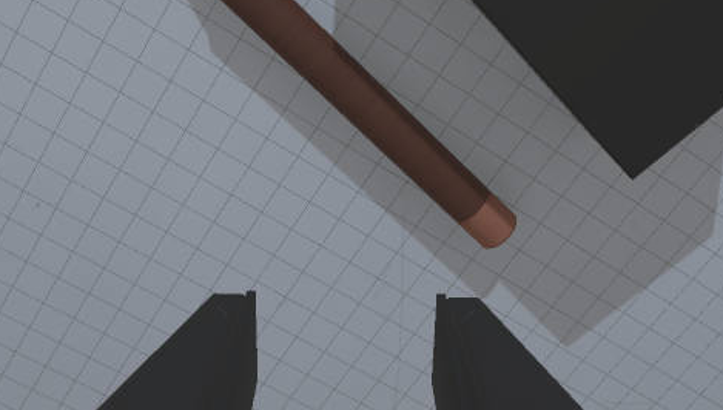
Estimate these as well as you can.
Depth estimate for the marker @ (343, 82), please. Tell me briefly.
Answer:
Along the camera's viewing axis, the marker @ (343, 82) is 0.230 m out.
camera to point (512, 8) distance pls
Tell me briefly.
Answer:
Relative to the camera, point (512, 8) sits at a depth of 0.198 m.
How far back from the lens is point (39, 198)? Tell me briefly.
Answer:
From the viewpoint of this photo, point (39, 198) is 0.255 m away.
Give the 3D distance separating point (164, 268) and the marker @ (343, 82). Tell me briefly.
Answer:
The distance separating point (164, 268) and the marker @ (343, 82) is roughly 0.087 m.
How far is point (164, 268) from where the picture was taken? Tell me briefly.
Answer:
Looking through the camera, point (164, 268) is about 0.266 m away.
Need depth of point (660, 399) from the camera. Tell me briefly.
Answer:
The camera sees point (660, 399) at a depth of 0.291 m.
